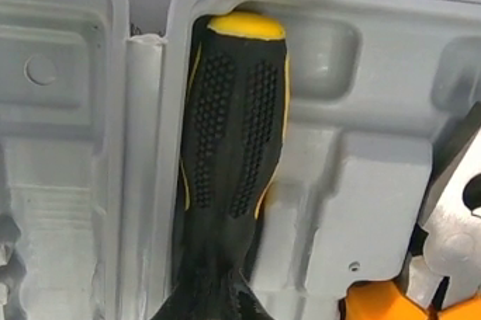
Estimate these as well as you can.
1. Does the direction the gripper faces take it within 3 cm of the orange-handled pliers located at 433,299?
Nope.
